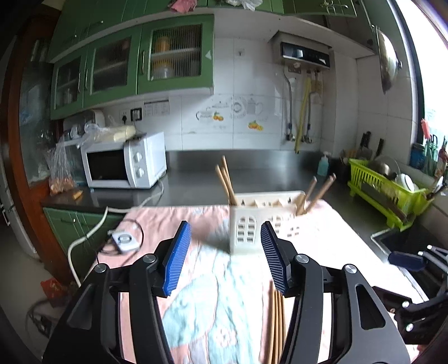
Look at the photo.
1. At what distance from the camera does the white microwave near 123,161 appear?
733 millimetres
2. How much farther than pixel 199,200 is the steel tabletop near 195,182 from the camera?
196 millimetres
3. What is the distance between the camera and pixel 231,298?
290 millimetres
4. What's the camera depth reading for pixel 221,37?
834 millimetres
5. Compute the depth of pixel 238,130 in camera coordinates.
1083 millimetres
